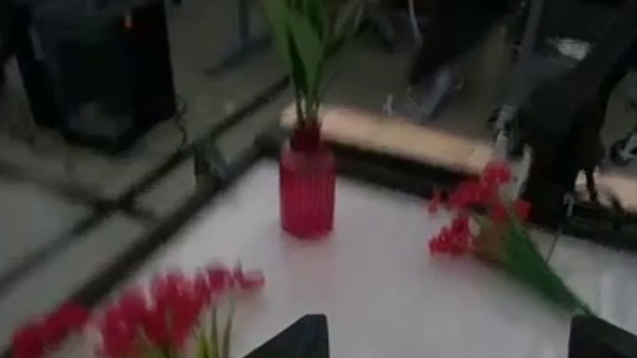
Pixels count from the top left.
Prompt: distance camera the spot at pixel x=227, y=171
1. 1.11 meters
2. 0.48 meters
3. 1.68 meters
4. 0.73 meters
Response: 4

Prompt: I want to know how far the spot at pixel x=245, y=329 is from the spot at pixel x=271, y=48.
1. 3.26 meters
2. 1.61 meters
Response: 1

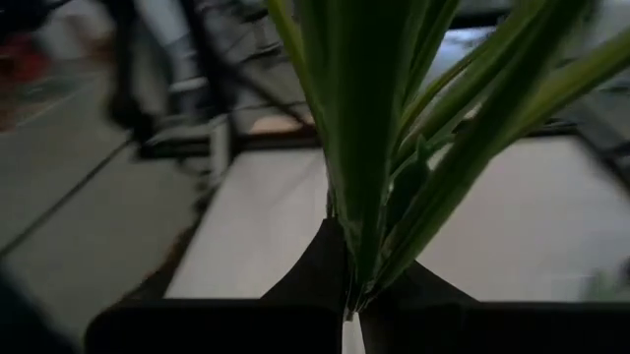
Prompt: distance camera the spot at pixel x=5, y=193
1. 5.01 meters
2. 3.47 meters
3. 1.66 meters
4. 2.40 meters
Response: 4

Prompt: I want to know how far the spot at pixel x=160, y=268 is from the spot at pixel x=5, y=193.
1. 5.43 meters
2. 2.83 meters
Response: 2

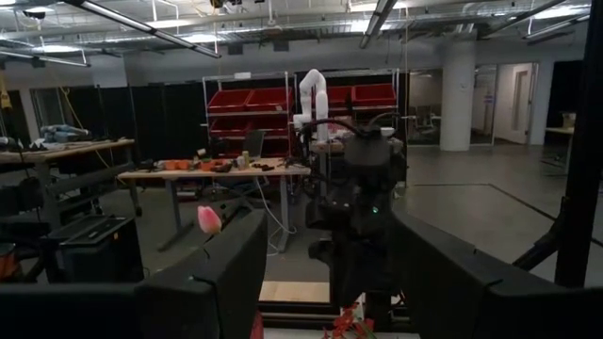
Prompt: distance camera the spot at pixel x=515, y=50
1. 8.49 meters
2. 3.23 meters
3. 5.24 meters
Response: 3

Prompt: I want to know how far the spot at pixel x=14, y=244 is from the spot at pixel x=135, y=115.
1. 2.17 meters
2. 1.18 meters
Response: 1

